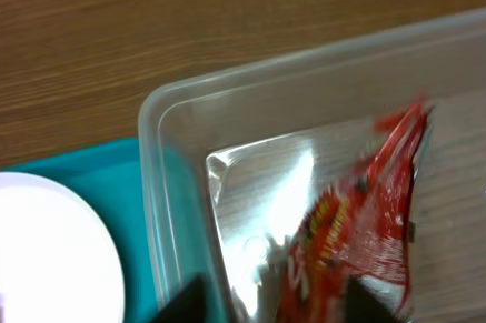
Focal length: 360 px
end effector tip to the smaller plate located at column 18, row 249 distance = 0.25 metres
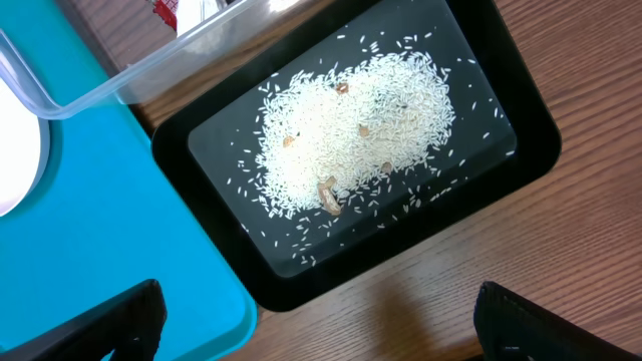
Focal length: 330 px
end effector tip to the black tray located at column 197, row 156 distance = 0.24 metres
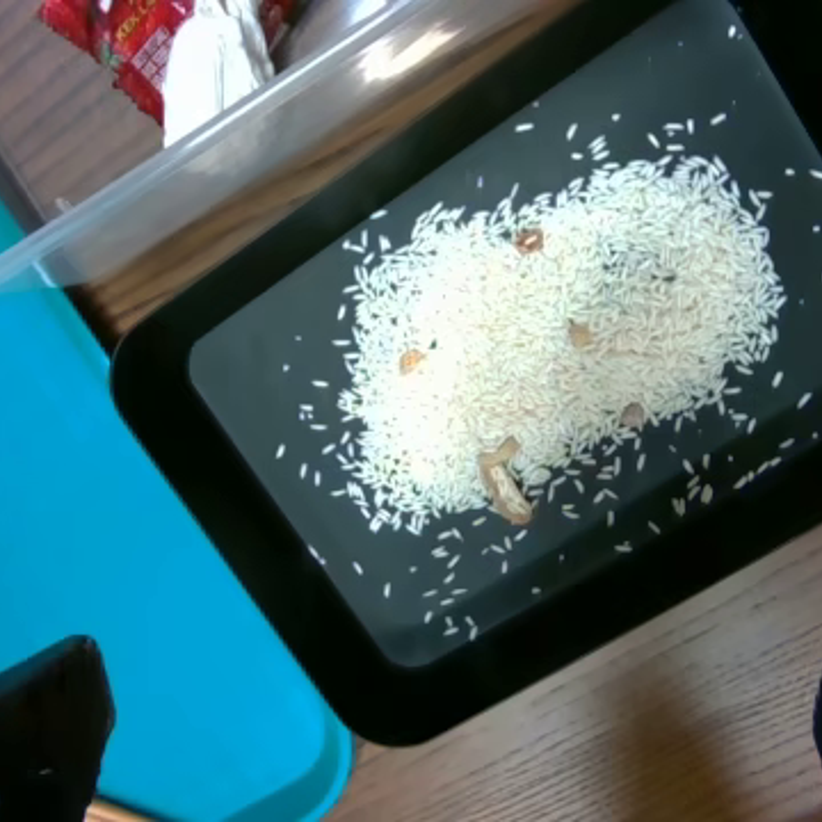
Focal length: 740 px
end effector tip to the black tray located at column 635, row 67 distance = 0.24 metres
